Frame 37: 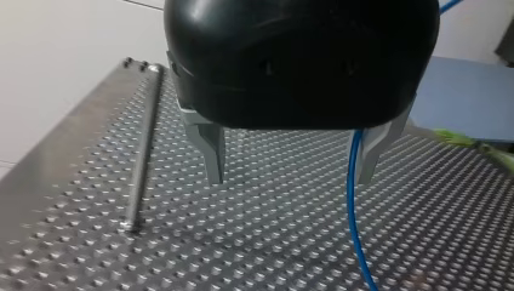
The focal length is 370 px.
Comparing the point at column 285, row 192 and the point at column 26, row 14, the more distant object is the point at column 26, row 14.
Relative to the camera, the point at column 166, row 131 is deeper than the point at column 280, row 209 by nine centimetres.
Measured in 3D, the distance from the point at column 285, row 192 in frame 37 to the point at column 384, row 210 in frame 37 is fourteen centimetres.
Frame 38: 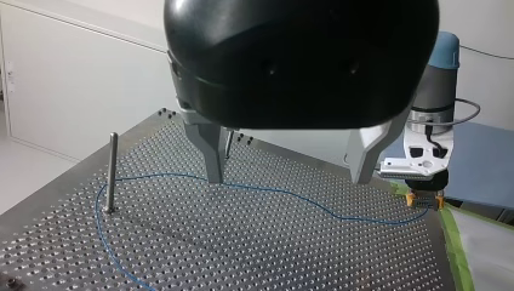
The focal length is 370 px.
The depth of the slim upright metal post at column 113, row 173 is sixty-three centimetres.
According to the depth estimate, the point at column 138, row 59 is one hundred fifty-four centimetres from the camera.
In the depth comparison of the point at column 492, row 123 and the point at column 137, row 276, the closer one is the point at column 137, row 276.
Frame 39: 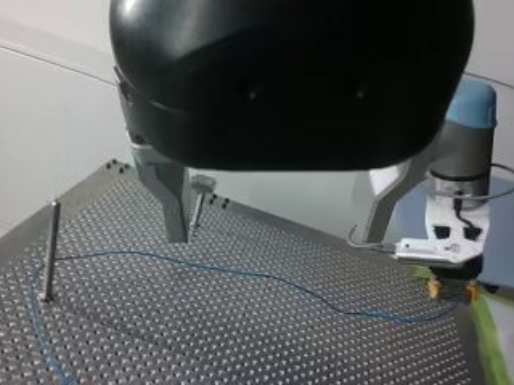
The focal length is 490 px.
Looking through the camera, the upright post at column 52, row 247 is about sixty-three centimetres away.
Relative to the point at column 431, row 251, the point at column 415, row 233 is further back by sixty centimetres.
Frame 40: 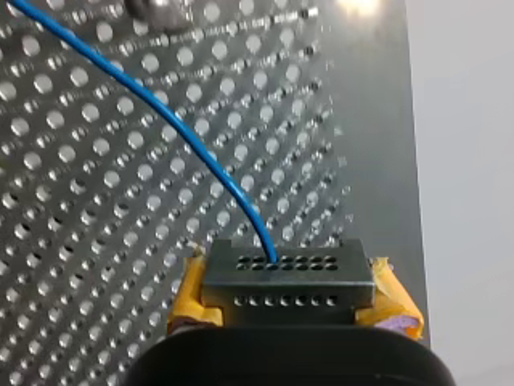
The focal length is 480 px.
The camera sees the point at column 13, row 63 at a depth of twenty-seven centimetres.
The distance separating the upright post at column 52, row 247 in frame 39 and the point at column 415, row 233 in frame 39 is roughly eighty-six centimetres.
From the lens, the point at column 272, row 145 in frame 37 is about fifty-seven centimetres away.
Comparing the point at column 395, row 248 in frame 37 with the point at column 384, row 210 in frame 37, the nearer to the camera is the point at column 395, row 248 in frame 37.
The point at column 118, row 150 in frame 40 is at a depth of twenty-nine centimetres.
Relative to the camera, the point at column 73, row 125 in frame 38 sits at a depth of one hundred seventy-eight centimetres.
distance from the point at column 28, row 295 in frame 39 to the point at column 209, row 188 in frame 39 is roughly thirty-five centimetres
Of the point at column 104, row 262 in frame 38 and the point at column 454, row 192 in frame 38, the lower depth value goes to the point at column 104, row 262 in frame 38.
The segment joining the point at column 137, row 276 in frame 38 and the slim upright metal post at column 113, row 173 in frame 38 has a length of eighteen centimetres.
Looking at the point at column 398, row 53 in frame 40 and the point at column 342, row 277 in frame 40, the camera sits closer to the point at column 342, row 277 in frame 40.
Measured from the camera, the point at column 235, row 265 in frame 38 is sixty-three centimetres away.
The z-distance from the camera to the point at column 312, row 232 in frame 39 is one hundred seven centimetres.
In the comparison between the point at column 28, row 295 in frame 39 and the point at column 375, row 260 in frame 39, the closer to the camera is the point at column 28, row 295 in frame 39.
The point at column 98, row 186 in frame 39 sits ninety-eight centimetres from the camera.
